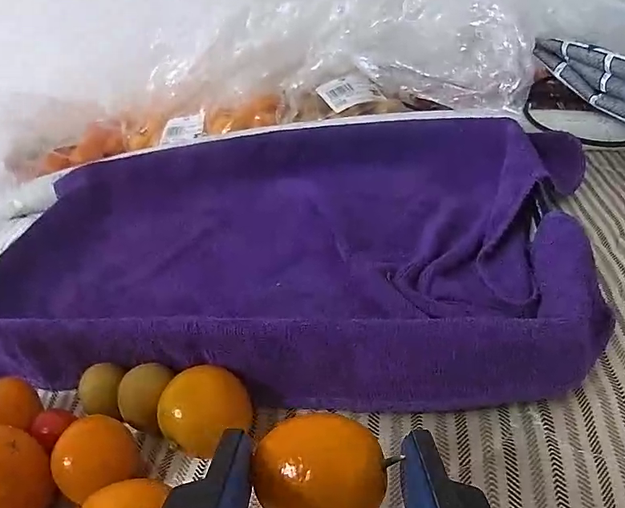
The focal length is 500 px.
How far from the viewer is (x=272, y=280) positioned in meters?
0.252

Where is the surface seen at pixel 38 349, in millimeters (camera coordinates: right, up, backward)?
(-133, -42, -210)

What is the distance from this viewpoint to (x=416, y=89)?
364 mm

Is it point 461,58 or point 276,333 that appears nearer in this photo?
point 276,333

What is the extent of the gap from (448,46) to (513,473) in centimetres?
32.8

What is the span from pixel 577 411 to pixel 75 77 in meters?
0.591

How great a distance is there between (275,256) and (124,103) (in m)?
0.366

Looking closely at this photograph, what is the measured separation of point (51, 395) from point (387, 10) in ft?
1.287

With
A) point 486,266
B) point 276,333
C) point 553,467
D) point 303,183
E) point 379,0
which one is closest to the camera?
point 553,467

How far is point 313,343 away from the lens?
0.168 m

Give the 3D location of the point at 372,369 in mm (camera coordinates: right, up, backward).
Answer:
(21, -39, -166)

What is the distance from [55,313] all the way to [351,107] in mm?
271

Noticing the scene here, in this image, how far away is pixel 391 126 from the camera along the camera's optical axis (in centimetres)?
32.5

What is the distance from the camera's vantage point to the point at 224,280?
0.858 ft

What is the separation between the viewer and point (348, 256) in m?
0.247

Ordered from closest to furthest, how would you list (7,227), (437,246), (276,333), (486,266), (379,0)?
(276,333) < (486,266) < (437,246) < (379,0) < (7,227)

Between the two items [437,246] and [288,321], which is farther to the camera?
[437,246]

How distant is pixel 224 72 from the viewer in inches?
18.46

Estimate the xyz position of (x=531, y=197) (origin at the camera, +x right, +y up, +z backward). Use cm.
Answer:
(10.8, 3.1, -22.9)

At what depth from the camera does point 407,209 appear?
280mm

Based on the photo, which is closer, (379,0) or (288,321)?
(288,321)

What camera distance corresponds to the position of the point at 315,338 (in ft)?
0.548

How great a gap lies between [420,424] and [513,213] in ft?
0.381
